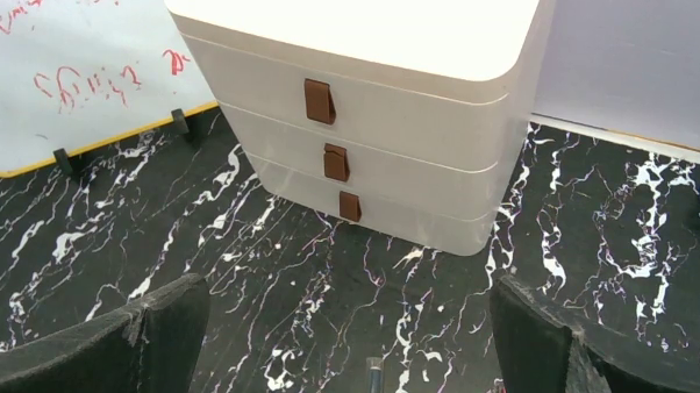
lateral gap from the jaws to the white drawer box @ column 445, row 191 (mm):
right by 72
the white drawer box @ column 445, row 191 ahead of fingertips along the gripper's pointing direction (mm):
215
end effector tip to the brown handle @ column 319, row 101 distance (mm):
258
